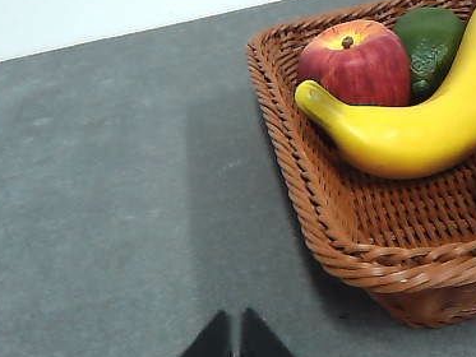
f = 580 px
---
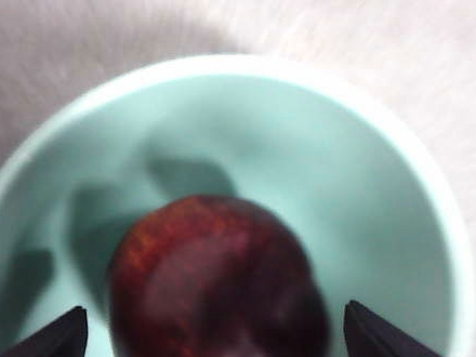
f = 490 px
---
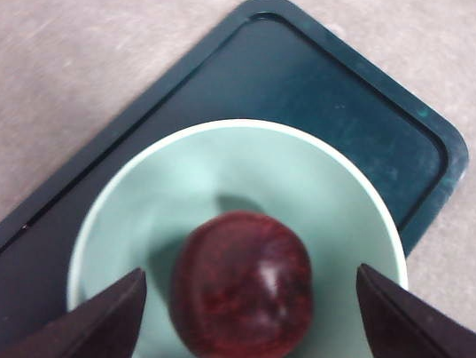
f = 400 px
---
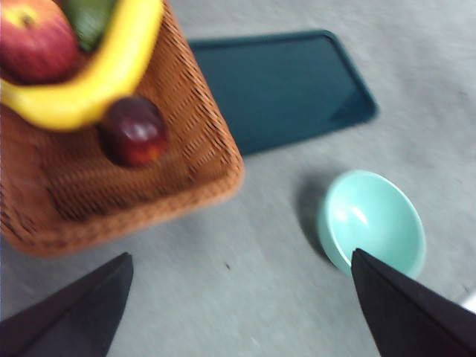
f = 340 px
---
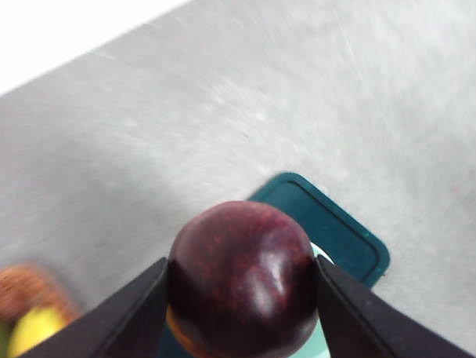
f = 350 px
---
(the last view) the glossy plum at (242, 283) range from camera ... 10.6 centimetres
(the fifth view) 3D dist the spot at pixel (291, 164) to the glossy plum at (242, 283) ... 36.2 centimetres
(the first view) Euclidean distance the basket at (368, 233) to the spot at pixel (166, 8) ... 47.9 centimetres
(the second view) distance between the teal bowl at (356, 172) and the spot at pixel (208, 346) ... 6.3 centimetres
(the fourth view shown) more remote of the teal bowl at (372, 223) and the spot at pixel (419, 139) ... the spot at pixel (419, 139)
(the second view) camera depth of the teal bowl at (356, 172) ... 13.8 centimetres
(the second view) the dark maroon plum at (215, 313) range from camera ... 10.9 centimetres
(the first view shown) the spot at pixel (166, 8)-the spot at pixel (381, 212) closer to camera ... the spot at pixel (381, 212)
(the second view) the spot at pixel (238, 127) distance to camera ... 14.0 centimetres
